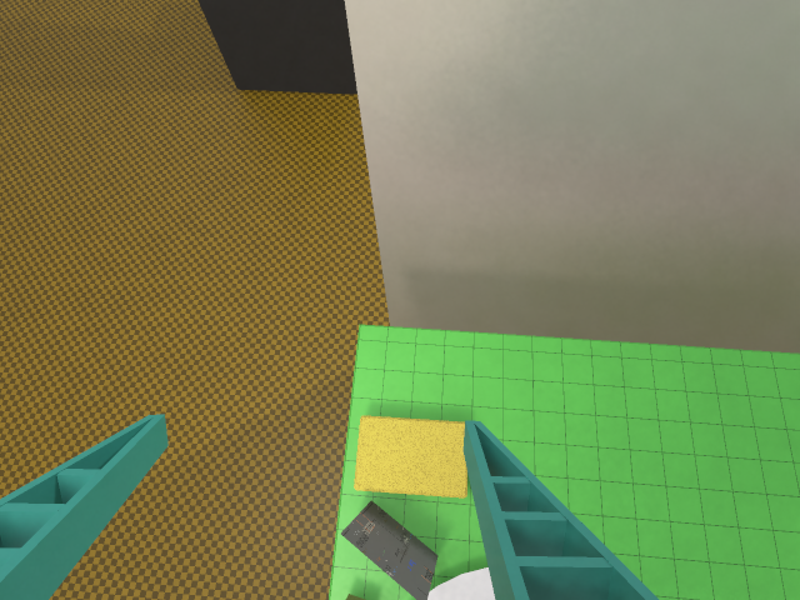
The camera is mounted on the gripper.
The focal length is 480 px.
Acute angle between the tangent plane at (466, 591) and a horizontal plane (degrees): 18°
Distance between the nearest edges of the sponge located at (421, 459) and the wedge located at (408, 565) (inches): 0.3 inches
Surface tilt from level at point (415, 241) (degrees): 90°
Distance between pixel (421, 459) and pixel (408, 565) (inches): 3.2 inches
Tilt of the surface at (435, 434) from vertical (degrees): 90°
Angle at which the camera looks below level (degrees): 69°
